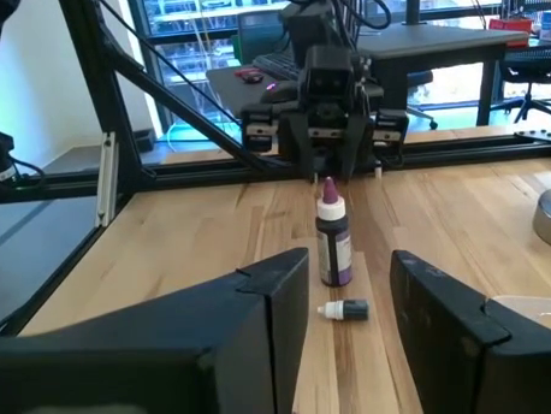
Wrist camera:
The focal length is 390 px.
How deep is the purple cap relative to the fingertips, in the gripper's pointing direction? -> 0.248 m
